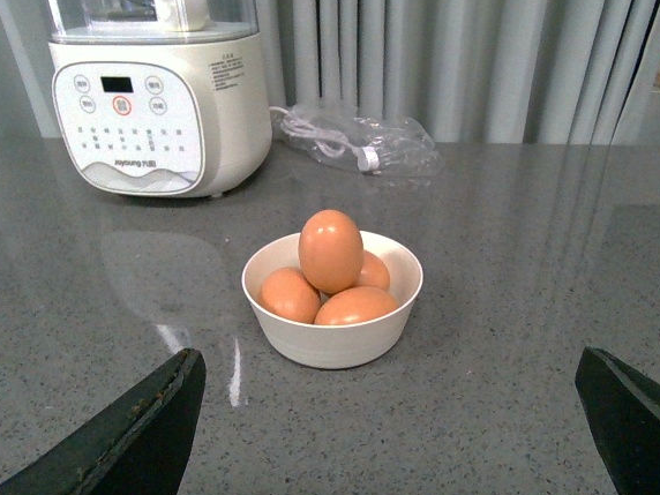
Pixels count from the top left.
> What's the depth of point <279, 400> in this frame? In mm, please. Roughly is fine. Number only.
270
> I'd like to know the distance between point <510, 419> and point <540, 231>. In mm, please. Roughly is fine. Number only.
252
> ok so point <540, 231> and point <592, 352>, which one is further away from the camera in this shot
point <540, 231>
> How far is point <279, 400> away from point <187, 181>? In mm, please. Roughly is fine. Number only.
288
> Could you figure out which of point <187, 181> and point <643, 43> is farther away?
point <643, 43>
> From the camera, how far is point <8, 329>? In mm, please. Roughly is fine. Number only.
334
